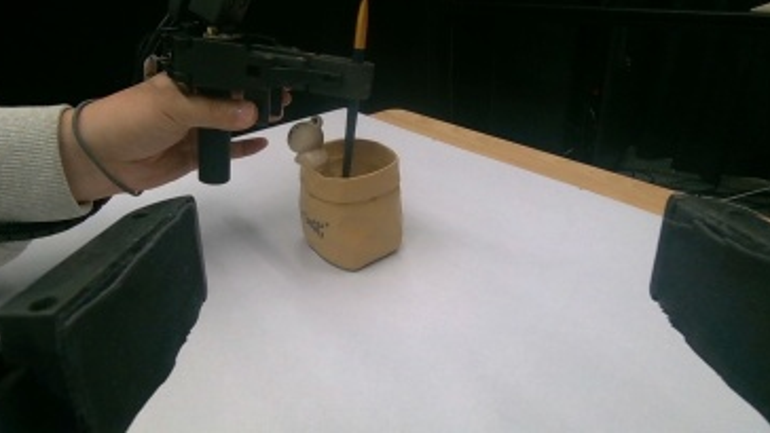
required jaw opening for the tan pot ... 7 centimeters.
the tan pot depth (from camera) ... 32 centimeters.
